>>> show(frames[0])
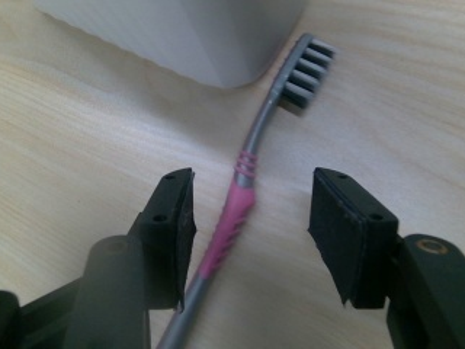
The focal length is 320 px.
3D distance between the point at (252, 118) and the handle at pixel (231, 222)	4.7 centimetres.
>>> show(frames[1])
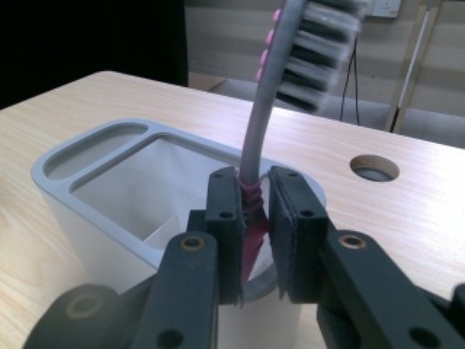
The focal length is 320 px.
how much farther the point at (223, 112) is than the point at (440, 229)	19.3 centimetres.
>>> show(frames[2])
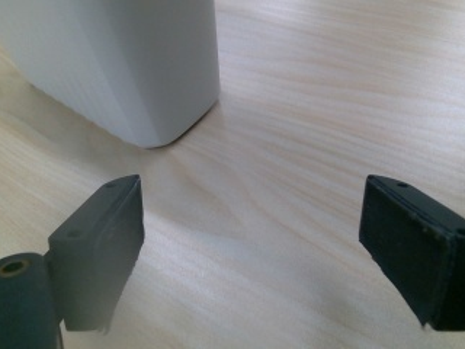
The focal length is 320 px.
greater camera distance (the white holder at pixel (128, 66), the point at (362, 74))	The point at (362, 74).
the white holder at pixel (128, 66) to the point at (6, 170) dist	10.6 centimetres.
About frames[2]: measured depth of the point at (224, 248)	14.1 centimetres.
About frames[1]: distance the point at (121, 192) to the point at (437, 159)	33.5 centimetres.
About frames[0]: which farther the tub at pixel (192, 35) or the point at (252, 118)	The point at (252, 118).
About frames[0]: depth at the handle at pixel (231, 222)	12.5 centimetres.
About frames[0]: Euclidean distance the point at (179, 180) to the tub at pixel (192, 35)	4.6 centimetres.
